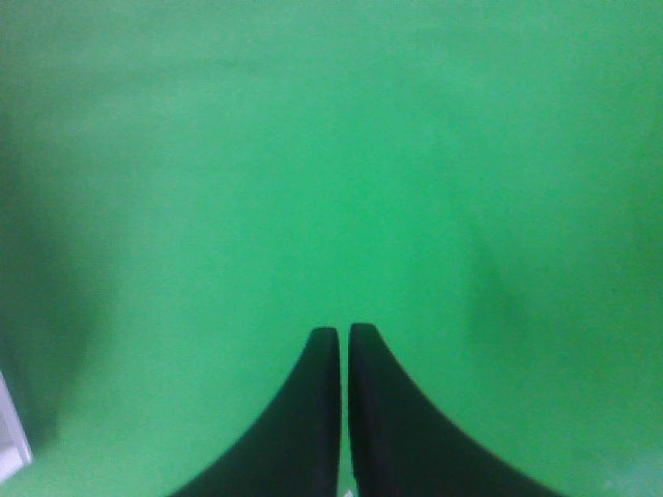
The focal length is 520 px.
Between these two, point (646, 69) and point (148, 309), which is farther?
point (148, 309)

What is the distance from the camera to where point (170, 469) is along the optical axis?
0.245m

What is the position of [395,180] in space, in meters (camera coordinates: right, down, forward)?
(0.028, -0.022, 0.233)

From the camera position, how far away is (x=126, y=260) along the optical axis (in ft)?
0.872

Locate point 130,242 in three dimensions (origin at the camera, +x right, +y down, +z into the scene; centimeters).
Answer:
(-10.3, 0.7, 26.6)

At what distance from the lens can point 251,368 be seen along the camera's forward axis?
242 millimetres

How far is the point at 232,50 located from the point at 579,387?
220 mm

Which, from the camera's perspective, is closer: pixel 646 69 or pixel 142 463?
pixel 646 69

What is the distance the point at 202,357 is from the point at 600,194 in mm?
190

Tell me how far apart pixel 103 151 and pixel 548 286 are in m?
0.224

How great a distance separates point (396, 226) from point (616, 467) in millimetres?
125

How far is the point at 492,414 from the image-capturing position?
0.691 ft

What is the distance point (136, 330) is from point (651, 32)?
0.872 feet

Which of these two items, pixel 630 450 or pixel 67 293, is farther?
pixel 67 293

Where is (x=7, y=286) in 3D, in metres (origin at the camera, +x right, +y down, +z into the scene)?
(-0.176, 0.031, 0.285)

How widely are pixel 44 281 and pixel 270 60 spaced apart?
167 mm

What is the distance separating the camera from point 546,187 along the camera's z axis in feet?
0.708

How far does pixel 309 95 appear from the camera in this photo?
0.249 m

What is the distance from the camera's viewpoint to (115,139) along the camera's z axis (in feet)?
0.885

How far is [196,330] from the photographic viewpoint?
0.251 meters

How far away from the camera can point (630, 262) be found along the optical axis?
0.673 ft
